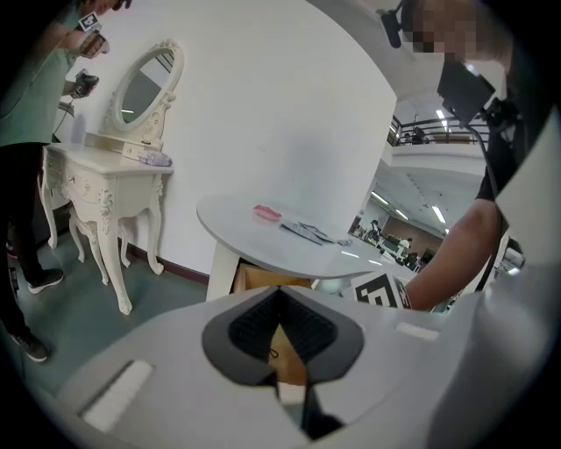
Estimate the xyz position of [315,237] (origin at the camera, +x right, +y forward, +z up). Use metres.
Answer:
(0.119, 0.429, -0.044)

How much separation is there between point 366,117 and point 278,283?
111.7 centimetres

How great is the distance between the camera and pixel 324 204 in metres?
0.823

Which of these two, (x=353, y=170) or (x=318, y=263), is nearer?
(x=318, y=263)

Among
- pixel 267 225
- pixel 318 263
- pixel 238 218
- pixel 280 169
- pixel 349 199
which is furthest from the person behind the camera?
pixel 349 199

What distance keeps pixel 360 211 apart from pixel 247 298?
15.643 ft

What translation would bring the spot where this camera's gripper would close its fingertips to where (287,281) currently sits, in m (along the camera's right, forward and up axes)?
(0.017, 0.296, -0.134)

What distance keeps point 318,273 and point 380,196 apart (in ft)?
18.777

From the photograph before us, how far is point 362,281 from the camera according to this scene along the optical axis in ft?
0.550

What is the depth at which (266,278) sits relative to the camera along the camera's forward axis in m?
0.387

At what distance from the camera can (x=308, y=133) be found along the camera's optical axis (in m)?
0.661

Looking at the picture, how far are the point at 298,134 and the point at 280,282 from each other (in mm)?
740

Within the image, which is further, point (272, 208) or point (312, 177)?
point (312, 177)

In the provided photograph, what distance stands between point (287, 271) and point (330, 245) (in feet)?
0.903

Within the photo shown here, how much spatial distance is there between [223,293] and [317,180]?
742 mm

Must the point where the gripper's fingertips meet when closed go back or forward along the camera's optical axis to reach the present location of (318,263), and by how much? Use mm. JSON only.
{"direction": "forward", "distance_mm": 160}

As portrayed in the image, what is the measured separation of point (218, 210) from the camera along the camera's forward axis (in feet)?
1.065

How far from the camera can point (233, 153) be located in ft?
2.114

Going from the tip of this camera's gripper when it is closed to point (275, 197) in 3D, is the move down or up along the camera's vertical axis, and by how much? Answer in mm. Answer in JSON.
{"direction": "up", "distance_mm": 206}

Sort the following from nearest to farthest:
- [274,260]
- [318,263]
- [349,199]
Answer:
[274,260], [318,263], [349,199]

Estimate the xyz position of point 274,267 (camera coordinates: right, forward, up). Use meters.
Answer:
(-0.007, 0.202, -0.069)

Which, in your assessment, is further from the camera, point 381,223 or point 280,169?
point 381,223

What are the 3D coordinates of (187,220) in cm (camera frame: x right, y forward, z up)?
(-56.7, 72.3, 2.1)

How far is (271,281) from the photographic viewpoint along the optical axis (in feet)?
1.293

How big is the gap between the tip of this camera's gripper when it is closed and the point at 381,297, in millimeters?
129

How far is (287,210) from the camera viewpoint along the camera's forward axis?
28.76 inches

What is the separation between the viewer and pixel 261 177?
71.1cm
